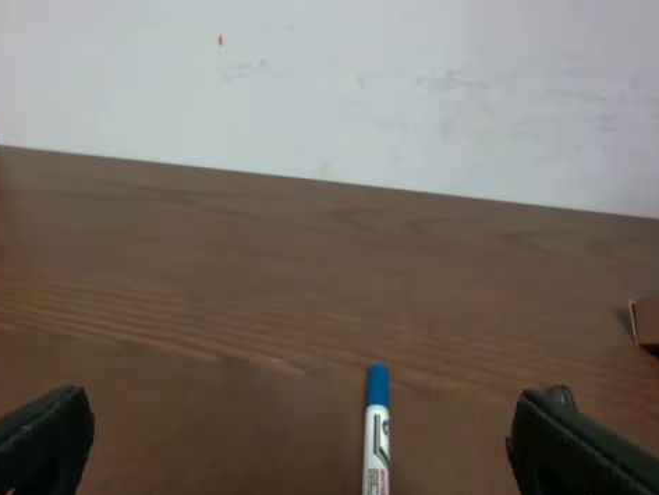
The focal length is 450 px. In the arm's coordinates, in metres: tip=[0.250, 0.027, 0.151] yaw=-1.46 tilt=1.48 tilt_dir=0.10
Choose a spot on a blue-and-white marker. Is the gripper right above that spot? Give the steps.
Blue-and-white marker: pixel (375, 465)
Spot straight below the gripper: below the picture
Gap right in the picture ≈ 0.052 m
Gap up in the picture ≈ 0.088 m
Picture right, in the arm's axes = (cos(yaw), sin(yaw)) = (cos(-1.46), sin(-1.46)) = (0.111, -0.994)
Picture up, in the arm's axes = (-sin(yaw), cos(yaw)) = (0.994, 0.111)
Move = gap right × picture right + gap up × picture up = 0.052 × (0.111, -0.994) + 0.088 × (0.994, 0.111) = (0.093, -0.042) m
Target = tip + move = (0.250, 0.027) + (0.093, -0.042) = (0.343, -0.015) m
Distance to move = √(0.093² + (-0.042)²) = 0.102 m
Lined up (within 0.02 m)? 0.102 ≥ 0.02, so no
